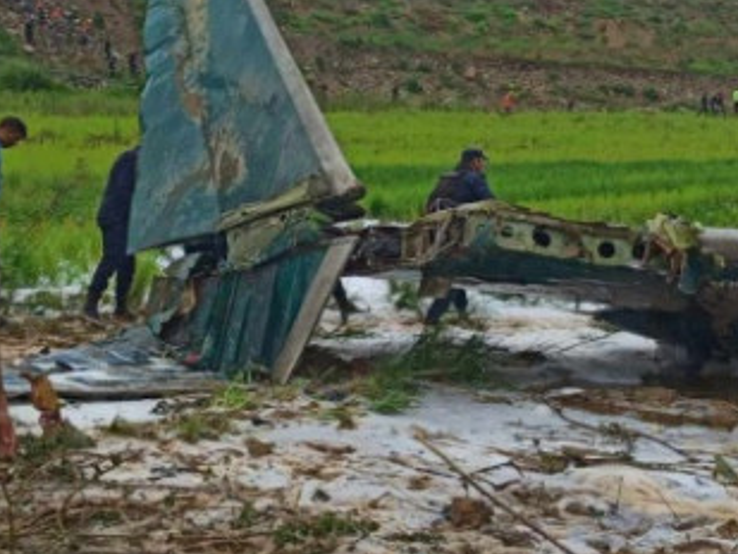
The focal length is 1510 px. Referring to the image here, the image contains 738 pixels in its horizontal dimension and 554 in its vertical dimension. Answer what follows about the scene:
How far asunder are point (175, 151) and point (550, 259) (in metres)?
2.78

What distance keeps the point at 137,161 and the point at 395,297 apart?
2.38 m

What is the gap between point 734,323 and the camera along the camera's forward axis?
873 cm

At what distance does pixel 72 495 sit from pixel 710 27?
51676mm

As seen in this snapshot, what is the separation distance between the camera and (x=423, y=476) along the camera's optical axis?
615cm

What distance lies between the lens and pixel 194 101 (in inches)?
366

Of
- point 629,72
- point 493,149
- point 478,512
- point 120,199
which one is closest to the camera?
point 478,512

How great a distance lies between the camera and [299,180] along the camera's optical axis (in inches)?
324

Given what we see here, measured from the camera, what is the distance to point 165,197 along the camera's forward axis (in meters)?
9.31

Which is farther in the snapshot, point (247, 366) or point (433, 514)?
point (247, 366)

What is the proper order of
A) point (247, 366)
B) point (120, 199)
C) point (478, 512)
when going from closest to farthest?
point (478, 512) < point (247, 366) < point (120, 199)

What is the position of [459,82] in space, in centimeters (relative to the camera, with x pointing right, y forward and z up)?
(274, 4522, 586)

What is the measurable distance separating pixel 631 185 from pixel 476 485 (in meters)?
13.4

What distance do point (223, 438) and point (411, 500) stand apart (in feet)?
4.30

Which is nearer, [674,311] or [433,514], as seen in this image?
[433,514]

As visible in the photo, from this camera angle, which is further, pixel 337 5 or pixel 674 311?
pixel 337 5

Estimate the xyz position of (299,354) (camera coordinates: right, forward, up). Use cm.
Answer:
(-36, 788, -40)

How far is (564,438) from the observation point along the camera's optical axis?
707 cm

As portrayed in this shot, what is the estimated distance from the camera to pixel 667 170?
21188mm

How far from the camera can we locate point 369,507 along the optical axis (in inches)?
220

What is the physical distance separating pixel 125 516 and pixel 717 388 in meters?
4.39

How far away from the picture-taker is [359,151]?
23042 mm

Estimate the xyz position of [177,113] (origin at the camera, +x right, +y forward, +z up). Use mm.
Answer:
(-1187, 9422, 1021)
